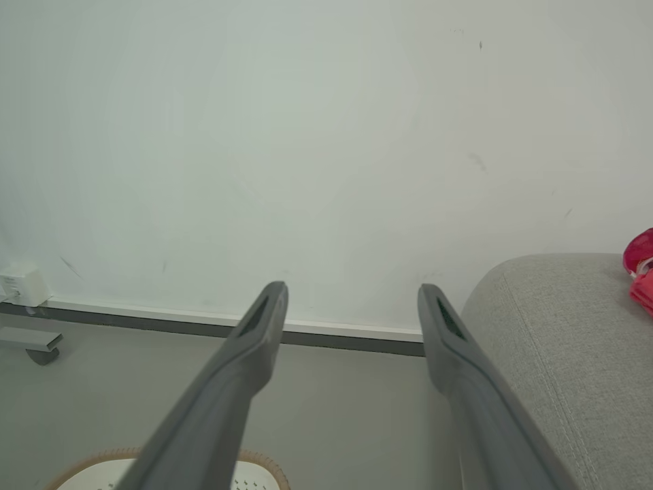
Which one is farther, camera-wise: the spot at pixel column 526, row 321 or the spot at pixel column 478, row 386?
The spot at pixel column 526, row 321
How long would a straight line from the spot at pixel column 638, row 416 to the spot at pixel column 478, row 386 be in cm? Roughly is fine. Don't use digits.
Twenty-six centimetres
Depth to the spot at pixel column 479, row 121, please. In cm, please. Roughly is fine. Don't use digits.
Fifty-one centimetres
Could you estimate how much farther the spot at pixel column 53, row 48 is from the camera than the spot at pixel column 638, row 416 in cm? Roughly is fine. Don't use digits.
Forty centimetres
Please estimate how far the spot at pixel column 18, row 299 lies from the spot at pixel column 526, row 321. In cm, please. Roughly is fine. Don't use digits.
One hundred twelve centimetres
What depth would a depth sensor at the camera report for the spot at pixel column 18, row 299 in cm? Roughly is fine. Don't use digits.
Eighty-five centimetres
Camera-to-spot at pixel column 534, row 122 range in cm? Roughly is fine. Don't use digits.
Forty-nine centimetres
